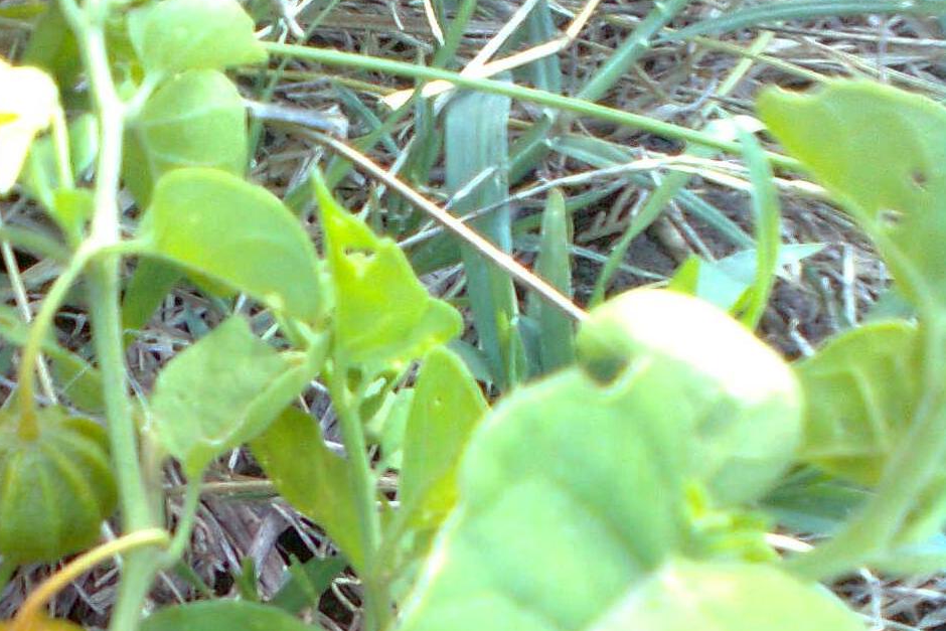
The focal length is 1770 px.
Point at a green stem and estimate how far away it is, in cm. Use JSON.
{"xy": [514, 94], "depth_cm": 34.6}
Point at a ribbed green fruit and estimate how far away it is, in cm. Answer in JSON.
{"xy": [31, 482], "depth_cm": 25.2}
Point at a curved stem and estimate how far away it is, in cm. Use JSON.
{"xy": [363, 504], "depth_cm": 26.3}
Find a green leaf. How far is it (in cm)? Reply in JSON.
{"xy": [550, 627], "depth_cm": 18.6}
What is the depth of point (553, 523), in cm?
18.9
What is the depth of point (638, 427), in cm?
19.3
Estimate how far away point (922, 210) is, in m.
0.230
